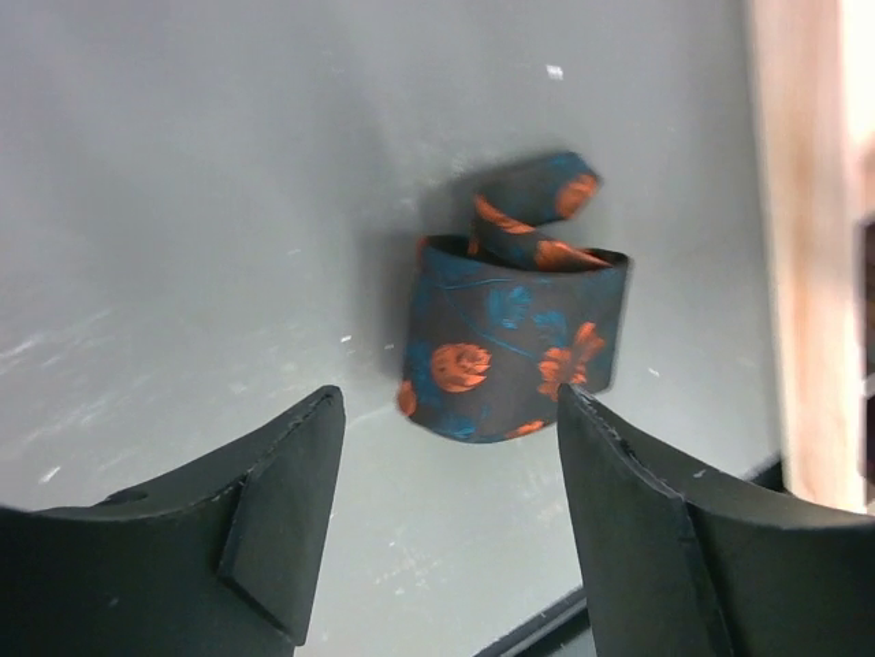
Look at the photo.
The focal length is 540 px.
Relative to my fingers, the fabric at (517,308) is on my right.
The approach depth from the fingertips to the fabric at (517,308) is about 5 centimetres.
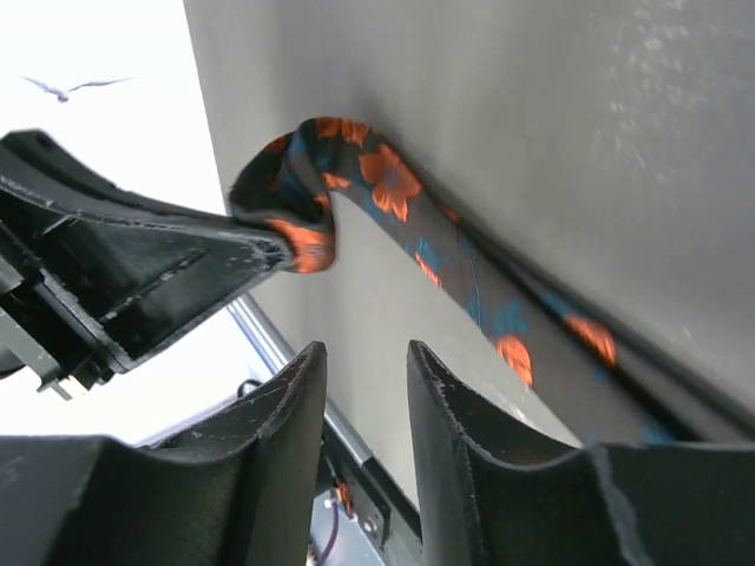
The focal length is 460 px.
Relative to my fingers, the fabric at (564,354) is on my right.
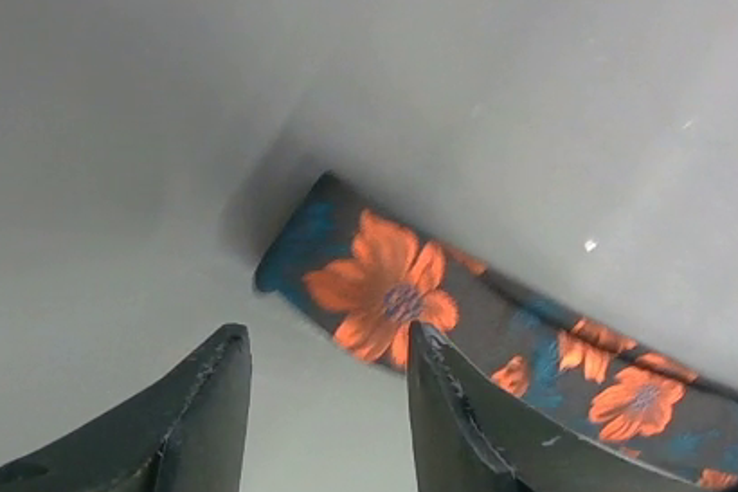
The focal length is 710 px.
Relative to my fingers, the fabric at (366,274) is on my right.
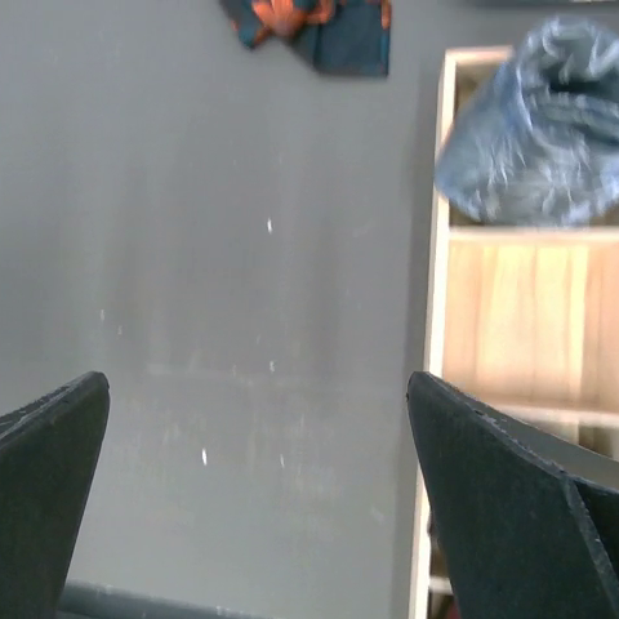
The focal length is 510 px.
Relative to my fingers, the fabric at (339,38) is on my right.
